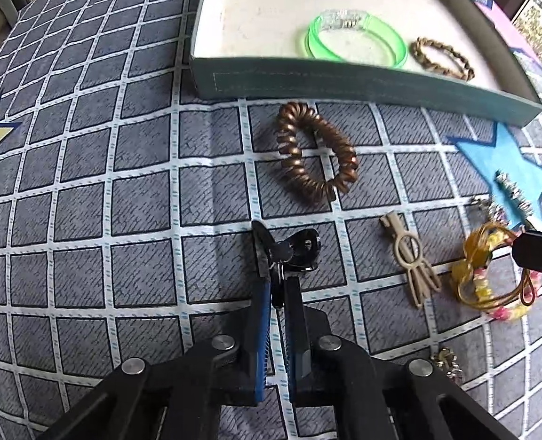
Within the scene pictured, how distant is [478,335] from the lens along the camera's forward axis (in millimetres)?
133

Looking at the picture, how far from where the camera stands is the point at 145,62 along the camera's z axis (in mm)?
179

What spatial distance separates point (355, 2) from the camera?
0.698 feet

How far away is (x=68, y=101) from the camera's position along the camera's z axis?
0.168 m

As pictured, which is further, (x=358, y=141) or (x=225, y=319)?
(x=358, y=141)

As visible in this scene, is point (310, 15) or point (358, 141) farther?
point (310, 15)

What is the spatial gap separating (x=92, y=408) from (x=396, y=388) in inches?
3.05

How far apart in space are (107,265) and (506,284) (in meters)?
0.245

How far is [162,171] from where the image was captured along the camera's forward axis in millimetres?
153

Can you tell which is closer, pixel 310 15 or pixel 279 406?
pixel 279 406

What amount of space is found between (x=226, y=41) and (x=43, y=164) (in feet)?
0.522

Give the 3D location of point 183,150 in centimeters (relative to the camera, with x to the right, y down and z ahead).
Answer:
(-5.0, -3.9, 15.6)

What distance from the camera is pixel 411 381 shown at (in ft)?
0.194

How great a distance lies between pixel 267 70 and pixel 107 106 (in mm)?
114

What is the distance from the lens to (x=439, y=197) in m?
0.158

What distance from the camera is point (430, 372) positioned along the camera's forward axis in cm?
6.1

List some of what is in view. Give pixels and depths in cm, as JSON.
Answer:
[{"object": "small black clip", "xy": [298, 251], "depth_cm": 13.6}]

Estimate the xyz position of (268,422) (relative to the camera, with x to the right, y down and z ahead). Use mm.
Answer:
(-2, 100, 118)
